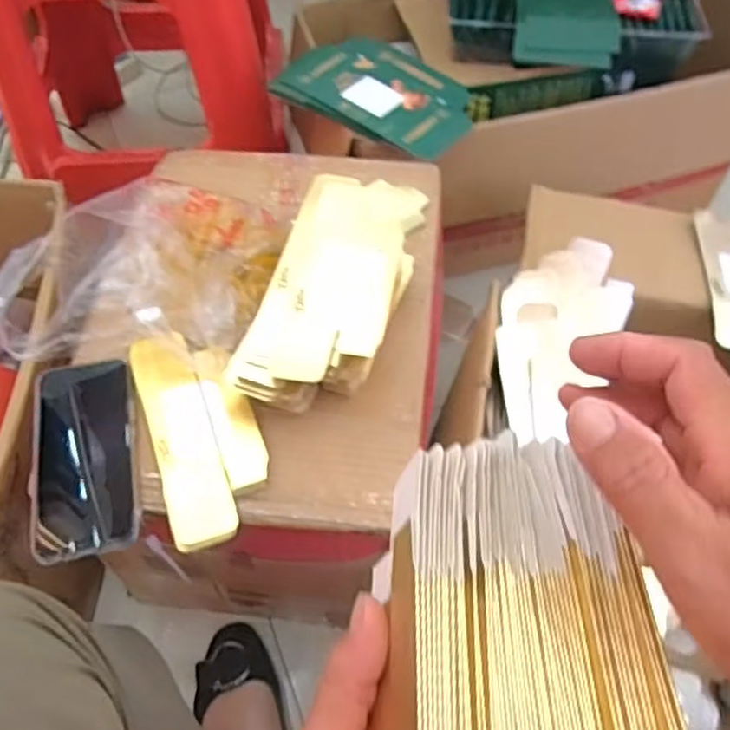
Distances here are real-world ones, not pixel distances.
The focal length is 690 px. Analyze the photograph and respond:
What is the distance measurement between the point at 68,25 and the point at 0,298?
0.73m

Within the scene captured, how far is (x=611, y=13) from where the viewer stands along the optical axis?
0.80m

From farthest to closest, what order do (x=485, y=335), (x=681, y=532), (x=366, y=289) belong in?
(x=485, y=335) > (x=366, y=289) > (x=681, y=532)

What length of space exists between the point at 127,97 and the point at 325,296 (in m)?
0.91

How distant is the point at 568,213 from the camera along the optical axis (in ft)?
2.54

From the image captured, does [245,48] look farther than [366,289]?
Yes

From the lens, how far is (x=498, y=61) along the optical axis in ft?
2.77

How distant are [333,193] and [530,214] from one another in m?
0.26

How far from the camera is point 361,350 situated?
1.732 feet

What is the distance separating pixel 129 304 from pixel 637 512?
0.45 m

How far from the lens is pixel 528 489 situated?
0.29 meters

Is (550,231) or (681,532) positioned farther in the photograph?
(550,231)

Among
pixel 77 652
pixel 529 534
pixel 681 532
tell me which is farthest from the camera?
pixel 77 652

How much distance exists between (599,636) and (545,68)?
0.76 meters

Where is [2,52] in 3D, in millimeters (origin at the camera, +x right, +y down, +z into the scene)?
(-413, -356, 789)

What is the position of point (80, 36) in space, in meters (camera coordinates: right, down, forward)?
(-0.449, -0.517, 1.091)

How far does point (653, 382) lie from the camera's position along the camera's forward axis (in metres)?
0.27

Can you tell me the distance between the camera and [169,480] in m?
0.52

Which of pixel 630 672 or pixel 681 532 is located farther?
pixel 630 672

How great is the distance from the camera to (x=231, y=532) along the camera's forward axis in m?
0.51

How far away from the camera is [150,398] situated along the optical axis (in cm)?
55.8

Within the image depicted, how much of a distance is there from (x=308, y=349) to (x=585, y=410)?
1.004 ft

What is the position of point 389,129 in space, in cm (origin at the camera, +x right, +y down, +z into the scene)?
(2.7, -26.1, 76.9)
